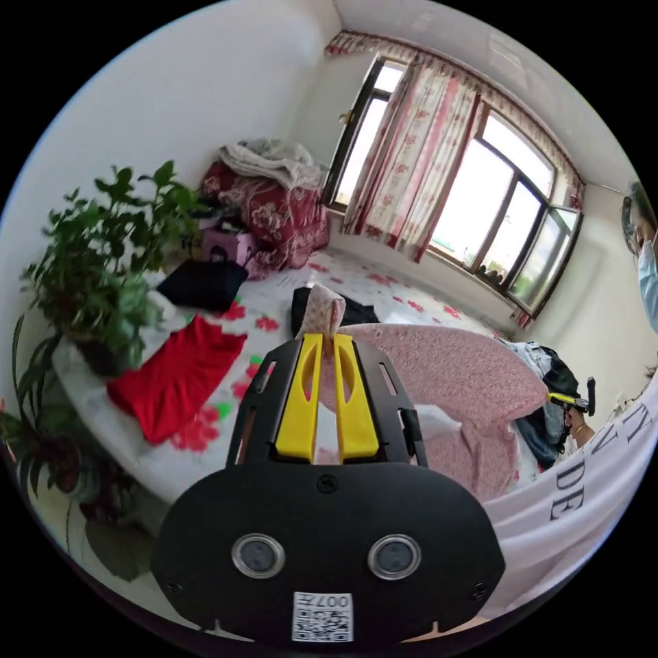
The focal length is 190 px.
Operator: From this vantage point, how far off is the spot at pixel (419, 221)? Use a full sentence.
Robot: Along the camera's viewing axis, the spot at pixel (419, 221) is 145.0 cm out.
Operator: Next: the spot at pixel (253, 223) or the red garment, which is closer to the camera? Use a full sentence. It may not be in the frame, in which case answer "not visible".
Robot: Of the two, the spot at pixel (253, 223) and the red garment, the one nearest the camera is the red garment.
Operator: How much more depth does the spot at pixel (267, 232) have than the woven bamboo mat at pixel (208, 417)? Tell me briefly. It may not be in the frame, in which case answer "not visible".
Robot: not visible
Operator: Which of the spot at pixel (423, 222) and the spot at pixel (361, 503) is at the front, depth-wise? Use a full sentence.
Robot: Comparing the spot at pixel (423, 222) with the spot at pixel (361, 503), the nearer to the camera is the spot at pixel (361, 503).
